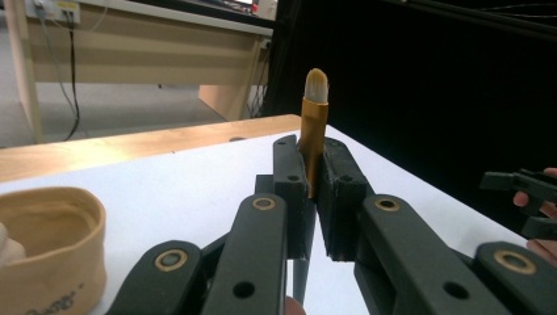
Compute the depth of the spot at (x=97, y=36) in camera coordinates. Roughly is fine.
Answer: around 50 inches
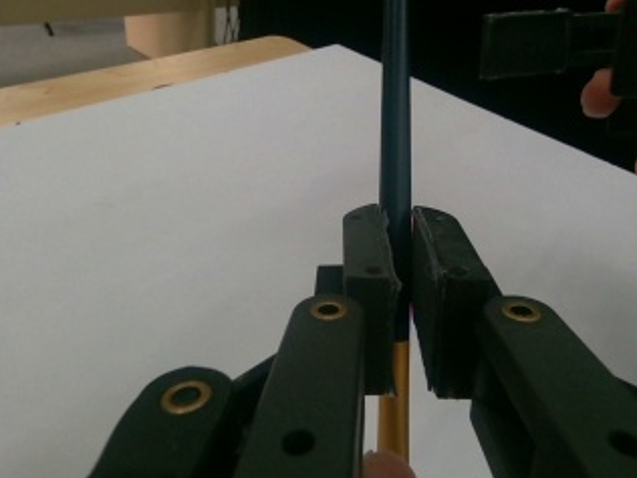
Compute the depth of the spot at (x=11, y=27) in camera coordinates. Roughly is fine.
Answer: around 83 inches
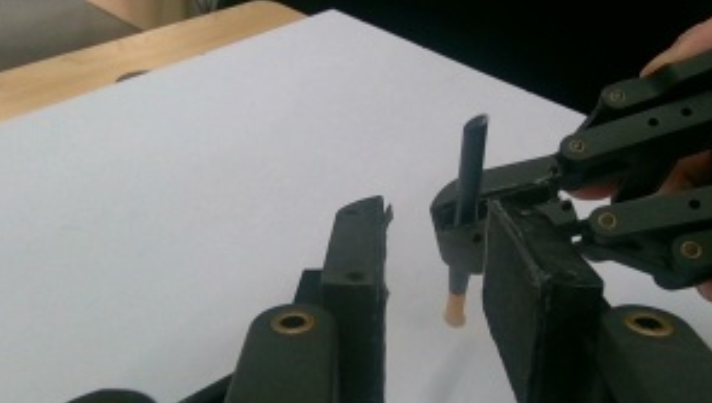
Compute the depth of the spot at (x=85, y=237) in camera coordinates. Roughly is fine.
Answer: around 12 inches
